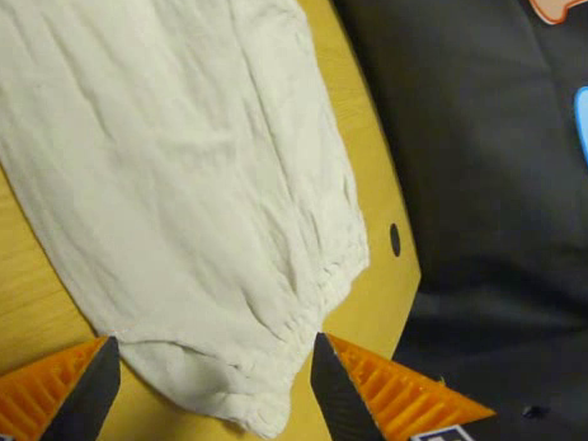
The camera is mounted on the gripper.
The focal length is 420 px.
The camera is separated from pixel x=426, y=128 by 690mm.
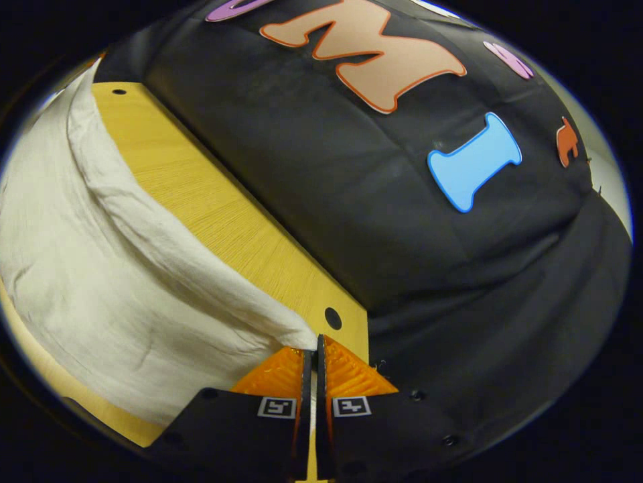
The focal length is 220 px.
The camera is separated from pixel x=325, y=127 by 345mm.
